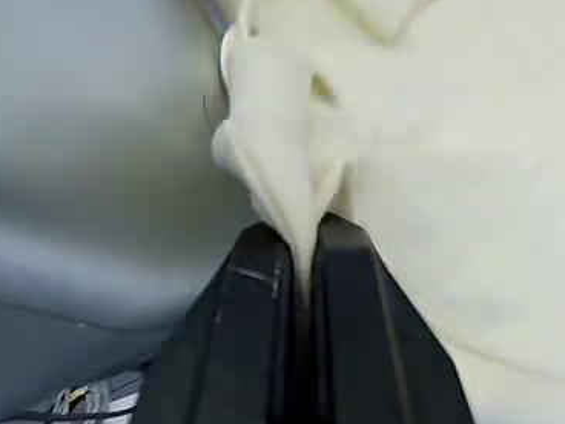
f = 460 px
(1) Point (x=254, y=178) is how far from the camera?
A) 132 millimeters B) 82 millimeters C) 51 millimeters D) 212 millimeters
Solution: B
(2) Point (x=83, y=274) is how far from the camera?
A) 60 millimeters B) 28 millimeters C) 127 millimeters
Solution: C
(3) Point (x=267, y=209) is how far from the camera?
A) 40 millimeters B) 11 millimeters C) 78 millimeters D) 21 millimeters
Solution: C
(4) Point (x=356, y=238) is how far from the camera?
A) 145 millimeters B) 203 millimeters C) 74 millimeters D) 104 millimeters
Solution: C
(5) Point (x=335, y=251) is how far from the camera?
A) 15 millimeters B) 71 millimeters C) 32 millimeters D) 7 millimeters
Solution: B
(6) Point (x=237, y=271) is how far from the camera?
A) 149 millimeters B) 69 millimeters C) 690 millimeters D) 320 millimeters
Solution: B
